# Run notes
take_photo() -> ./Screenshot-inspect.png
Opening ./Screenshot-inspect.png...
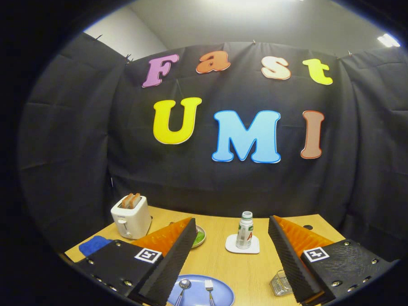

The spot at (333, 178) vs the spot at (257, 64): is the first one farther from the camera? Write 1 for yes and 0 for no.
0
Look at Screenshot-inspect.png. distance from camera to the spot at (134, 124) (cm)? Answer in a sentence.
The distance between the lens and the spot at (134, 124) is 90.9 cm.
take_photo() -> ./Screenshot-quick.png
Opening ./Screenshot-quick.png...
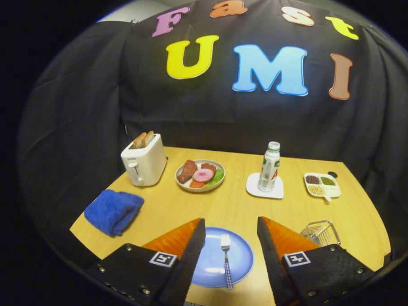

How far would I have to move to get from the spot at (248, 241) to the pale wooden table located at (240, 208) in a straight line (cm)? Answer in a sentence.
Going straight from the spot at (248, 241) to the pale wooden table located at (240, 208) covers 13.7 cm.
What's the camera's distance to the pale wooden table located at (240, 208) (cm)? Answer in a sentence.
In this image, the depth of the pale wooden table located at (240, 208) is roughly 43.0 cm.
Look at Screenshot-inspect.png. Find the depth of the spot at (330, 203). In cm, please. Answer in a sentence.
The distance between the lens and the spot at (330, 203) is 57.2 cm.
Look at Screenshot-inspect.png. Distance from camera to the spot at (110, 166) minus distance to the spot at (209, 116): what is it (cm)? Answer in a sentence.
Along the viewing axis, the spot at (110, 166) lies beyond the spot at (209, 116) by 21.8 cm.
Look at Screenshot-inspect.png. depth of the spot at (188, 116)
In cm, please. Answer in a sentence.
The range from the camera to the spot at (188, 116) is 79.9 cm.
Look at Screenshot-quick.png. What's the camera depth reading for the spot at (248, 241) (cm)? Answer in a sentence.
Measured from the camera, the spot at (248, 241) is 30.7 cm away.
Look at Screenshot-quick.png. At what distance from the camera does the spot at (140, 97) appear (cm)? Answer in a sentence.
Looking through the camera, the spot at (140, 97) is about 82.9 cm away.
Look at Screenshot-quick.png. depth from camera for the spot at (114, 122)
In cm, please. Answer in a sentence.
The camera is separated from the spot at (114, 122) by 94.8 cm.
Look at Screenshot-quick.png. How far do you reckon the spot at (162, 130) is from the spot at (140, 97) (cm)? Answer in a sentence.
The spot at (162, 130) and the spot at (140, 97) are 29.5 cm apart.
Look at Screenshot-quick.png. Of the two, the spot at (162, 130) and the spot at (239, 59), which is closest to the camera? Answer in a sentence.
Between the spot at (162, 130) and the spot at (239, 59), the one that comes first in depth is the spot at (239, 59).
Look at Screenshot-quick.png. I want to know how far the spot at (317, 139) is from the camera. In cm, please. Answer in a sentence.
The camera is separated from the spot at (317, 139) by 58.0 cm.
